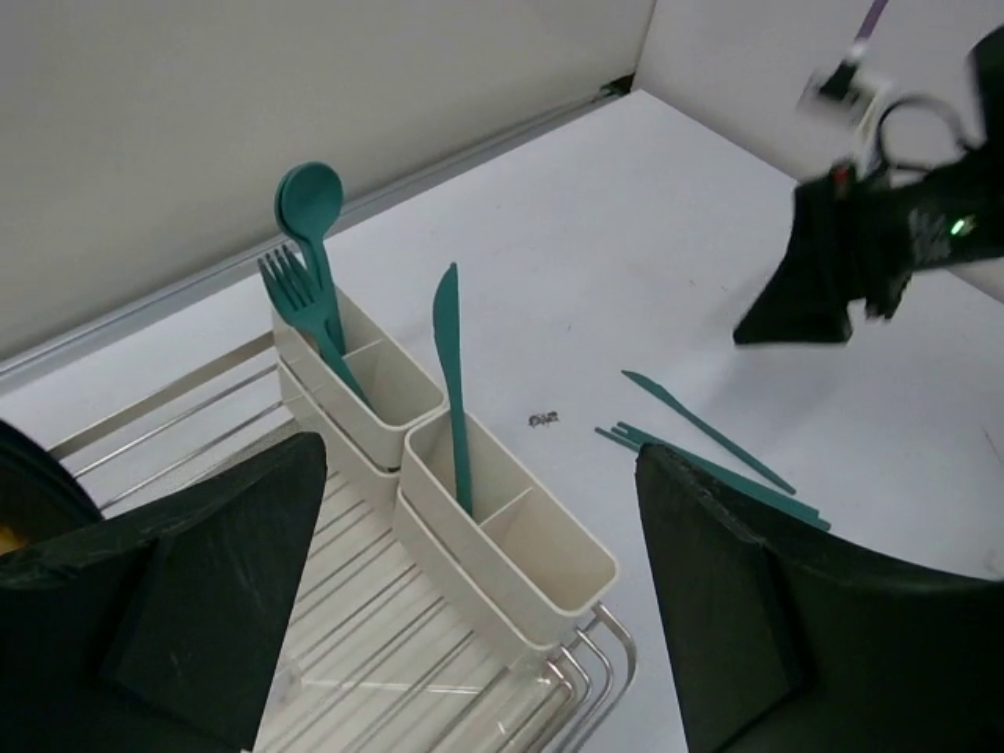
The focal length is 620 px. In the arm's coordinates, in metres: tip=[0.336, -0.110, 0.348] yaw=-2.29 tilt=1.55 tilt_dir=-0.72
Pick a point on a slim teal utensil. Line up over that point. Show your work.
Slim teal utensil: pixel (447, 294)
Spot straight below the gripper: (443, 707)
Gap right in the image ≈ -0.014 m
Gap up in the image ≈ 0.148 m
Image right, in the arm's axes = (cos(yaw), sin(yaw)) = (cos(-2.29), sin(-2.29)) = (-0.659, -0.752)
Image up, in the arm's axes = (-sin(yaw), cos(yaw)) = (0.752, -0.659)
Move = gap right × image right + gap up × image up = -0.014 × (-0.659, -0.752) + 0.148 × (0.752, -0.659) = (0.121, -0.087) m
Goal = tip + move = (0.336, -0.110) + (0.121, -0.087) = (0.457, -0.197) m
Distance to move = √(0.121² + (-0.087)²) = 0.149 m
Already lined up (within 0.02 m)? 0.149 ≥ 0.02, so no
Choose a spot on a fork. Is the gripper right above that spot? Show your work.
Fork: pixel (294, 291)
Spot straight below the gripper: (443, 707)
Gap right in the image ≈ -0.095 m
Gap up in the image ≈ 0.157 m
Image right, in the arm's axes = (cos(yaw), sin(yaw)) = (cos(-2.29), sin(-2.29)) = (-0.659, -0.752)
Image up, in the arm's axes = (-sin(yaw), cos(yaw)) = (0.752, -0.659)
Move = gap right × image right + gap up × image up = -0.095 × (-0.659, -0.752) + 0.157 × (0.752, -0.659) = (0.181, -0.032) m
Goal = tip + move = (0.336, -0.110) + (0.181, -0.032) = (0.517, -0.142) m
Distance to move = √(0.181² + (-0.032)²) = 0.184 m
Lined up (within 0.02 m)? 0.184 ≥ 0.02, so no
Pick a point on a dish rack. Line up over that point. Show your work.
Dish rack: pixel (402, 659)
Spot straight below the gripper: (443, 707)
Gap right in the image ≈ -0.029 m
Gap up in the image ≈ 0.027 m
Image right, in the arm's axes = (cos(yaw), sin(yaw)) = (cos(-2.29), sin(-2.29)) = (-0.659, -0.752)
Image up, in the arm's axes = (-sin(yaw), cos(yaw)) = (0.752, -0.659)
Move = gap right × image right + gap up × image up = -0.029 × (-0.659, -0.752) + 0.027 × (0.752, -0.659) = (0.039, 0.004) m
Goal = tip + move = (0.336, -0.110) + (0.039, 0.004) = (0.375, -0.106) m
Distance to move = √(0.039² + 0.004²) = 0.039 m
Already lined up (within 0.02 m)? 0.039 ≥ 0.02, so no
